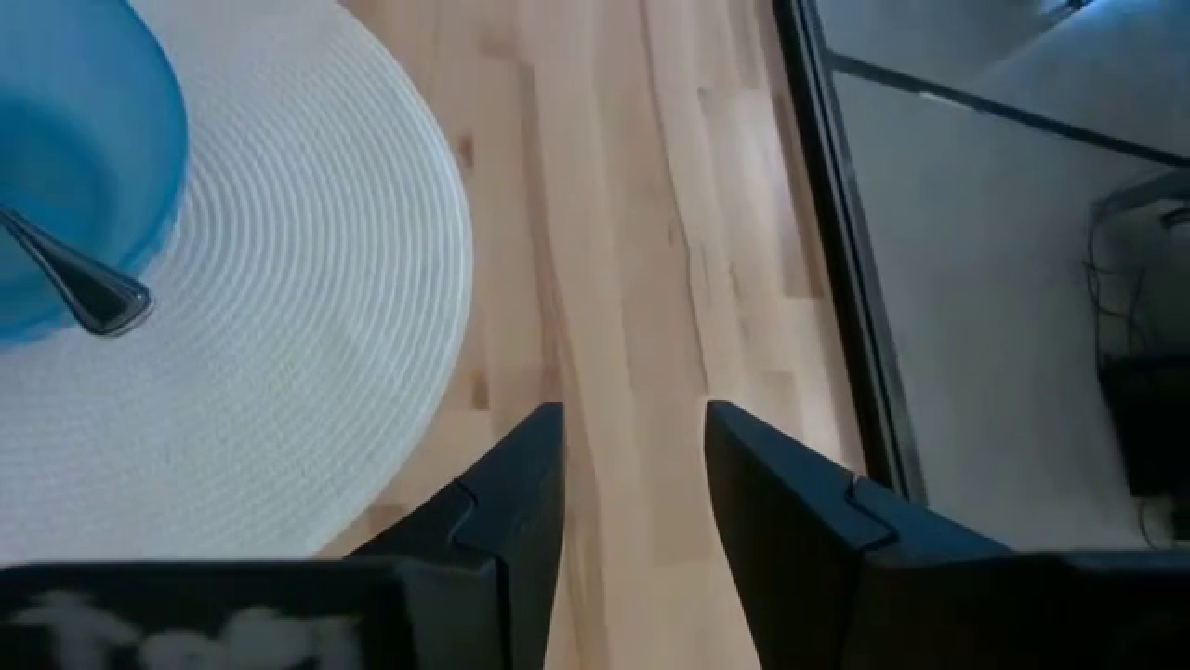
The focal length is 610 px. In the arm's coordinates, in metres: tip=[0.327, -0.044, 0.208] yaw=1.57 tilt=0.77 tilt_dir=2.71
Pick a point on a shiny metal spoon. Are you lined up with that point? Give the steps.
Shiny metal spoon: at (105, 296)
Spot straight below the gripper: (445, 497)
Error right in the picture ~ -0.130 m
Error up in the picture ~ 0.054 m
Picture right, in the arm's axes = (cos(yaw), sin(yaw)) = (cos(1.57), sin(1.57)) = (0.001, 1.000)
Picture up, in the arm's axes = (-sin(yaw), cos(yaw)) = (-1.000, 0.001)
Move = error right * picture right + error up * picture up = -0.130 * (0.001, 1.000) + 0.054 * (-1.000, 0.001) = (-0.054, -0.130) m
Goal = tip + move = (0.327, -0.044) + (-0.054, -0.130) = (0.273, -0.174) m
Length of the move = sqrt((-0.054)**2 + (-0.130)**2) = 0.141 m
Lined up (within 0.02 m)? 0.141 >= 0.02, so no
